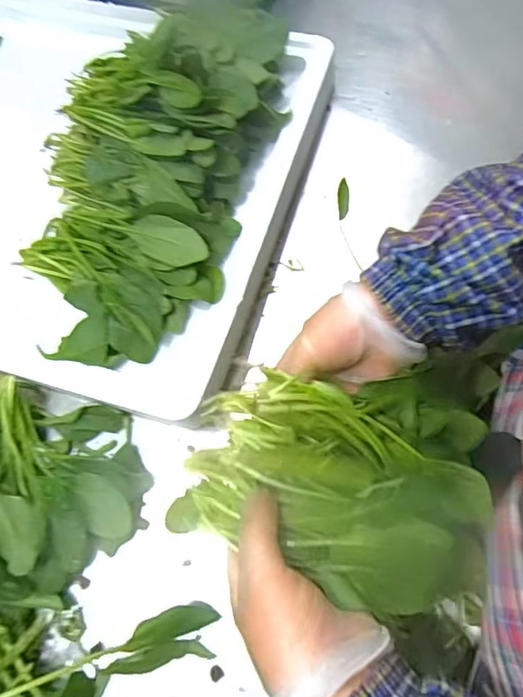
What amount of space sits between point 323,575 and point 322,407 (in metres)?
0.099

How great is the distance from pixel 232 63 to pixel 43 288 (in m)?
0.298

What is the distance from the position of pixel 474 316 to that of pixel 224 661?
321mm

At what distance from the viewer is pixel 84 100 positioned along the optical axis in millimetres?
522

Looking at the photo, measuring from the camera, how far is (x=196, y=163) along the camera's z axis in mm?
471

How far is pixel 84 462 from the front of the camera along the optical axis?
486 mm

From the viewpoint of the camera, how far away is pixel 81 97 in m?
0.522

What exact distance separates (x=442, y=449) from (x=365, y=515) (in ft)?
0.250

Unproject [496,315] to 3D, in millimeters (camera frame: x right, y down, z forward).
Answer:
(150, -22, 311)

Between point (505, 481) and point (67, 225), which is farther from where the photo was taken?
point (67, 225)

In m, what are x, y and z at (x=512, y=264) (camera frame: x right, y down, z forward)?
(0.155, -0.052, 0.296)

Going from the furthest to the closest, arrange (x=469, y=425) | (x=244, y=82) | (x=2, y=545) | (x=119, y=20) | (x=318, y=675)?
(x=119, y=20) → (x=244, y=82) → (x=2, y=545) → (x=469, y=425) → (x=318, y=675)

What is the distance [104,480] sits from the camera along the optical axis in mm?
472

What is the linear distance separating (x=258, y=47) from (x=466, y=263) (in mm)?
362

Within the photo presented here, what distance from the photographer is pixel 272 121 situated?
0.527 m

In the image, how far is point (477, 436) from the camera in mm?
348

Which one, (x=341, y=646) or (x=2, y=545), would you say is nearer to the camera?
(x=341, y=646)

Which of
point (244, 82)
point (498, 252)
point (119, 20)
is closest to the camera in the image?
point (498, 252)

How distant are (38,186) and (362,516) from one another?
471 millimetres

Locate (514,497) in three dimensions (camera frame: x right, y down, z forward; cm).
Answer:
(14.9, 8.6, 29.9)

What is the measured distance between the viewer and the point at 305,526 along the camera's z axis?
0.331 metres

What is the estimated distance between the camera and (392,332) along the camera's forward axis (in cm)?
32.5
